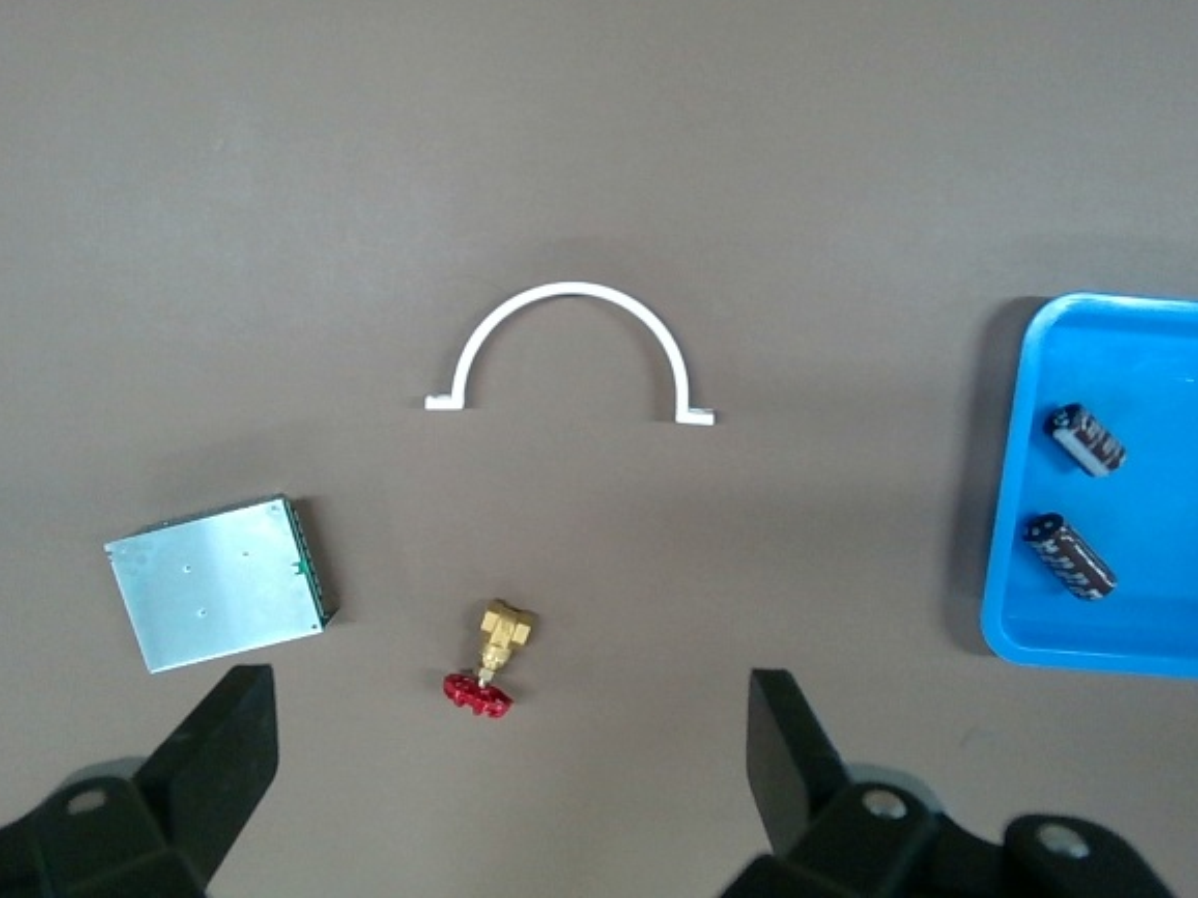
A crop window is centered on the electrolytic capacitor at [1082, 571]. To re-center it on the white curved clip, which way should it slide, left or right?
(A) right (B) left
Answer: B
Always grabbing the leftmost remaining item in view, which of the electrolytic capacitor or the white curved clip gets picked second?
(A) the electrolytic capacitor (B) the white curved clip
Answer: A
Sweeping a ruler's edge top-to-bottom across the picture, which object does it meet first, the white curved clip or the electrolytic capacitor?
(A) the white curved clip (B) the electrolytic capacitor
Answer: A
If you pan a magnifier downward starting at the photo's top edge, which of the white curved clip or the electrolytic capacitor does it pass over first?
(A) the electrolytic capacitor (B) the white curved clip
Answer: B
